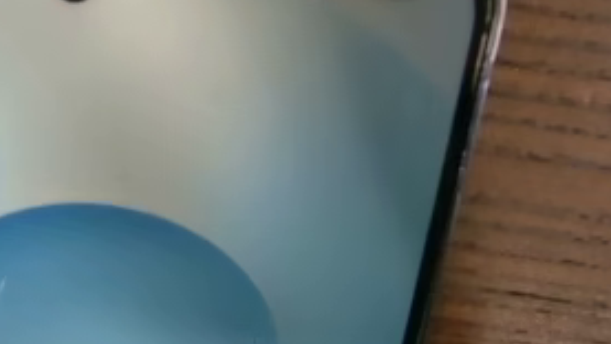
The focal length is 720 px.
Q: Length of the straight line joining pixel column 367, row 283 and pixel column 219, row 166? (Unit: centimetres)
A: 2.2 centimetres
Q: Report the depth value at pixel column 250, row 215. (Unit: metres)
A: 0.073 metres
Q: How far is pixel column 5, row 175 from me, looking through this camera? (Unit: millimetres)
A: 66 millimetres
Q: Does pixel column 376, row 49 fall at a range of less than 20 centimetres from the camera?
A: yes
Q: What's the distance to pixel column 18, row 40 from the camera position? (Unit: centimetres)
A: 6.2 centimetres
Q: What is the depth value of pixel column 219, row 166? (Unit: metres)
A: 0.070 metres
